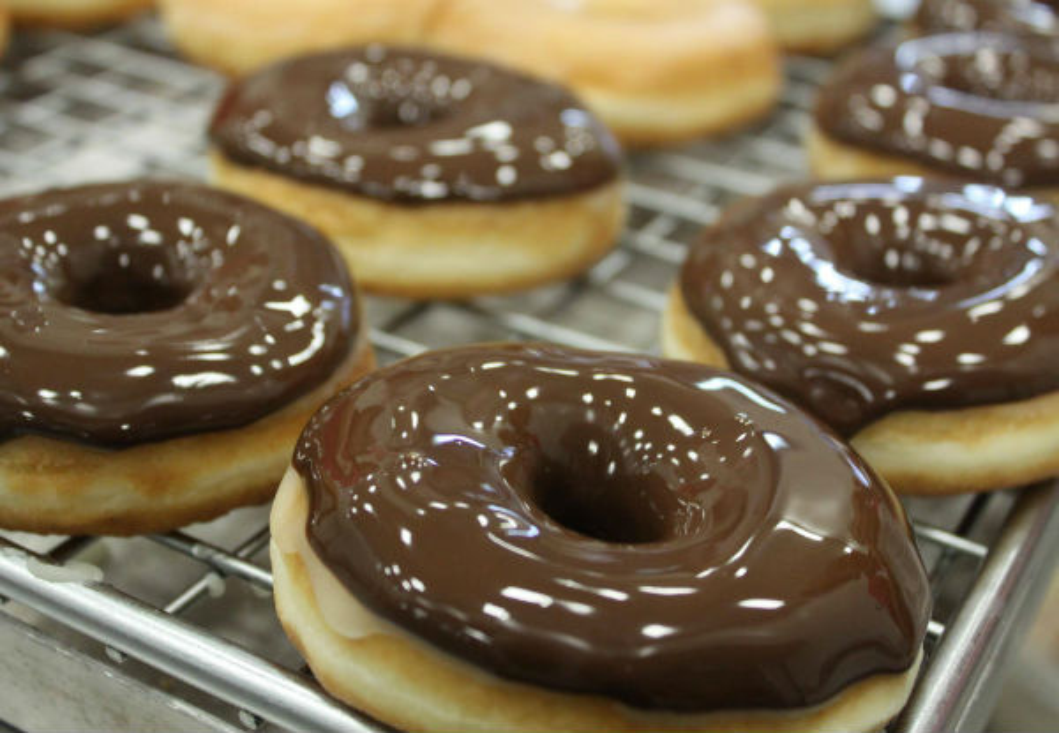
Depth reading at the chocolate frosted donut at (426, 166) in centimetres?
41.0 centimeters.

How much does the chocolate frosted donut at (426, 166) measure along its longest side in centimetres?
9.0 centimeters.

